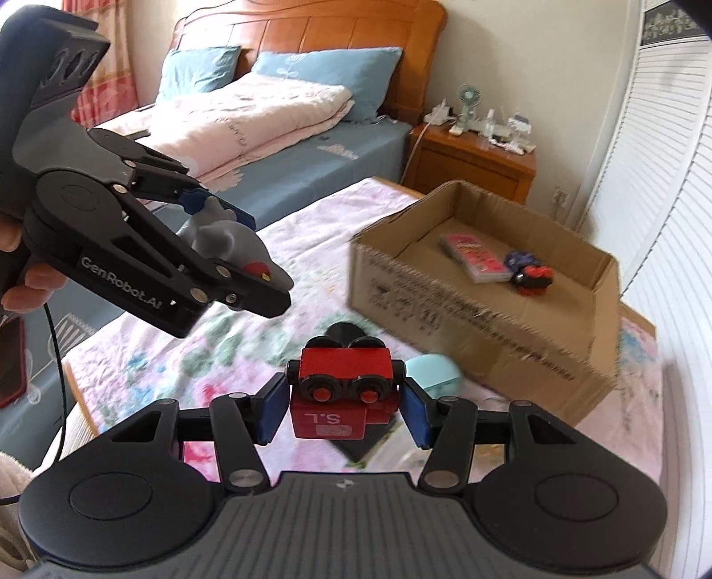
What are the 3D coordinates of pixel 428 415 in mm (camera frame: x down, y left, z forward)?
(34, -26, 96)

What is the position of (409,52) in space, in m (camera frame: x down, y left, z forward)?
(-1.046, -0.270, 1.061)

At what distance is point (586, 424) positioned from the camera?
24.3cm

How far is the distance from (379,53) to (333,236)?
113.0 centimetres

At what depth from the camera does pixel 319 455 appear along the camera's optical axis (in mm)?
227

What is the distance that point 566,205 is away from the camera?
1.283 meters

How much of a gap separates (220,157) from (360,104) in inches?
26.00

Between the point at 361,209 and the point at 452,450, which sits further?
the point at 361,209

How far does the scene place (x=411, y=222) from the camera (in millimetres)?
365

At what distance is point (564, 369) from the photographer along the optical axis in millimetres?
205

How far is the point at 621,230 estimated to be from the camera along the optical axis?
772 millimetres

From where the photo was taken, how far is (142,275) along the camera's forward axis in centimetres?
9.5

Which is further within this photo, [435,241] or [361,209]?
[361,209]

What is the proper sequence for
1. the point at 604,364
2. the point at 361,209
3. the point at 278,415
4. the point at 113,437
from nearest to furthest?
1. the point at 113,437
2. the point at 278,415
3. the point at 604,364
4. the point at 361,209

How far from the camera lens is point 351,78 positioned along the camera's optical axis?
41.95 inches

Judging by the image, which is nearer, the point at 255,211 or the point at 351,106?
the point at 255,211

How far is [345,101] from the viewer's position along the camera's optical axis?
105.2cm

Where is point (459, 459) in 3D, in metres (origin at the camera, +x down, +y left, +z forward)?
(0.033, -0.025, 0.062)

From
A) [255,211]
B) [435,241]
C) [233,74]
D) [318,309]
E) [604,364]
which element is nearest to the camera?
[604,364]

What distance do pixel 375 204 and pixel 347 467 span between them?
0.390 metres

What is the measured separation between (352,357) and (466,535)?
9.6cm

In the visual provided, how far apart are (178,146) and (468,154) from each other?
3.078 ft

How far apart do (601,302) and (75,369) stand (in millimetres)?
592
